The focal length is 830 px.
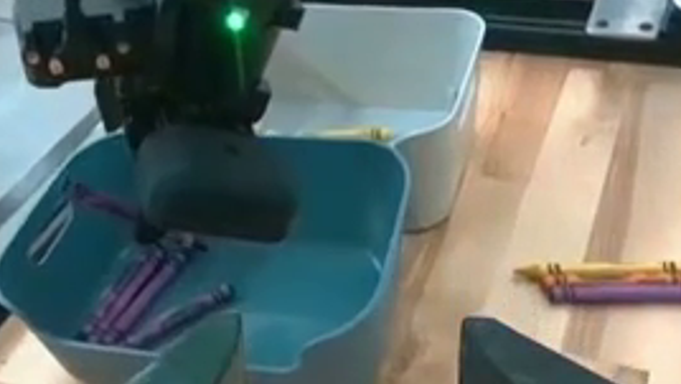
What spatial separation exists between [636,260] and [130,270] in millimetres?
296

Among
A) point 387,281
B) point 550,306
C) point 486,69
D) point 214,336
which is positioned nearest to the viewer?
point 214,336

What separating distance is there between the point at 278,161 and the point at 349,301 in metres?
0.157

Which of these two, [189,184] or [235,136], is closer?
[189,184]

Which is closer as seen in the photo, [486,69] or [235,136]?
[235,136]

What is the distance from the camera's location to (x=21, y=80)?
7.978ft

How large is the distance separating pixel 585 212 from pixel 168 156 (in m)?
0.290

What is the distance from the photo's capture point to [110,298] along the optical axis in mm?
483

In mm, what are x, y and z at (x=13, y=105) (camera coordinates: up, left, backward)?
(249, 948, -2321)

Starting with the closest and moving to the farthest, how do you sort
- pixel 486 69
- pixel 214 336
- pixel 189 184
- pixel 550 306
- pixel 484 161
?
pixel 214 336
pixel 189 184
pixel 550 306
pixel 484 161
pixel 486 69

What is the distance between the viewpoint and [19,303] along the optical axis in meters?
0.405

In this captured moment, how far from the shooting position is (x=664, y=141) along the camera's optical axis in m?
0.549

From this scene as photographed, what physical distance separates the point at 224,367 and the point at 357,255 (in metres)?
0.406

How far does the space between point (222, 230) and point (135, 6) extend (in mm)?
94

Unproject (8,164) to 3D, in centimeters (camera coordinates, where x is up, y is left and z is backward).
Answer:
(7.3, 87.7, -210.9)

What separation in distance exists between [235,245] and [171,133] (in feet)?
0.643

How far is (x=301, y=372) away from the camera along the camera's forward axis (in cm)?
37.4

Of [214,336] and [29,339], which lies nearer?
[214,336]

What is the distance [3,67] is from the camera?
2502 mm

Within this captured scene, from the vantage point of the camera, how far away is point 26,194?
1992 mm

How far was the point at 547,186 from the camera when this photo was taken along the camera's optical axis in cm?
53.0

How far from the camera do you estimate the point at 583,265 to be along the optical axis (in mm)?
466

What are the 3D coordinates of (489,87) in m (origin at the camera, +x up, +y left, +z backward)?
(0.076, -0.108, -0.620)
